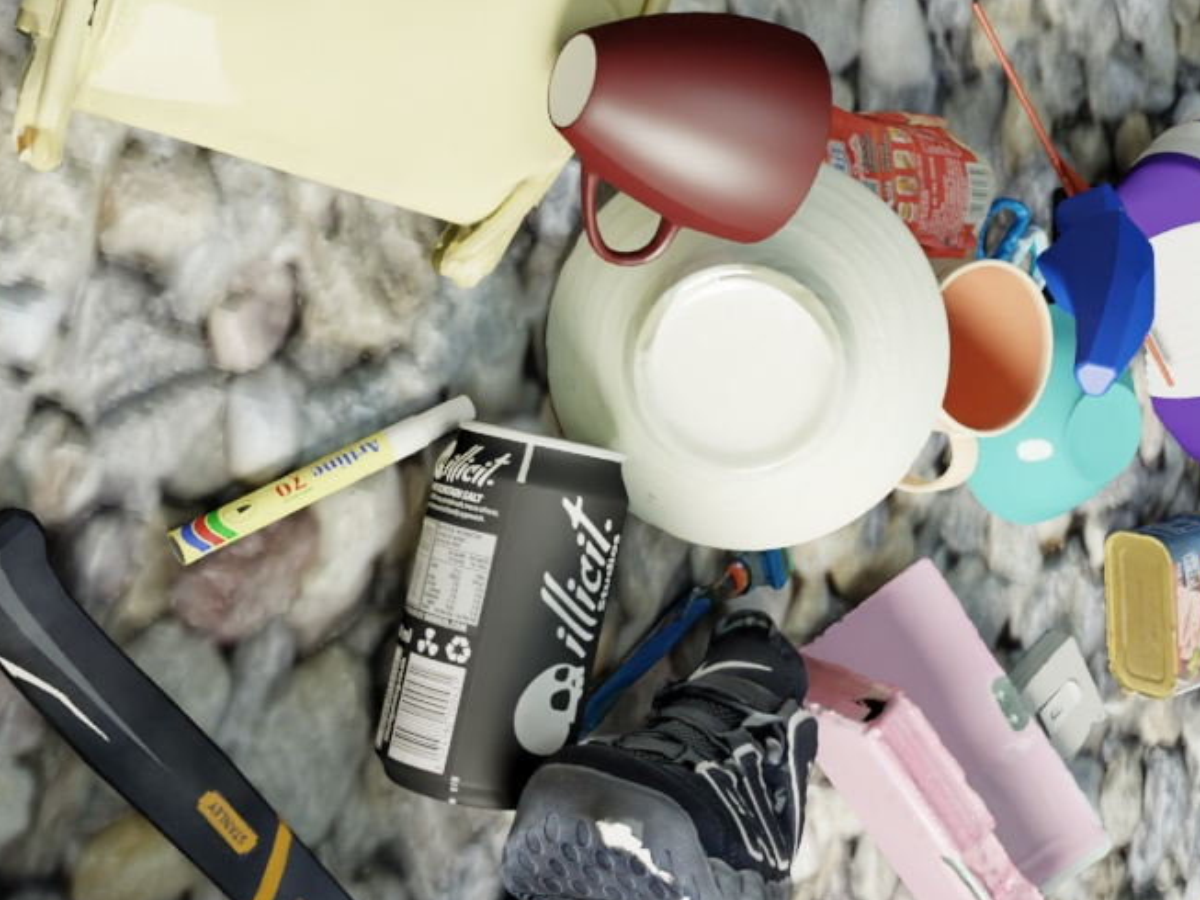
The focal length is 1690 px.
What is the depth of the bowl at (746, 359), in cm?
70.7
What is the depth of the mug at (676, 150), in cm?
64.9
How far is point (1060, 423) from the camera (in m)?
0.870
